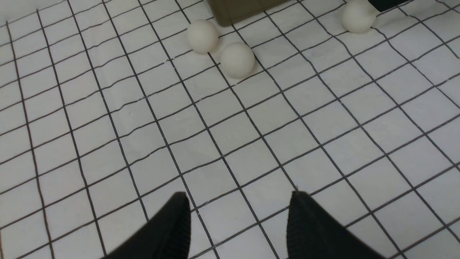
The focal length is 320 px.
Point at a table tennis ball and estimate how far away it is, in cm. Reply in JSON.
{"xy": [202, 31], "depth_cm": 39.8}
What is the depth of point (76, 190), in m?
0.35
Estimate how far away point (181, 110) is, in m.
0.38
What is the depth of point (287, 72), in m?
0.39
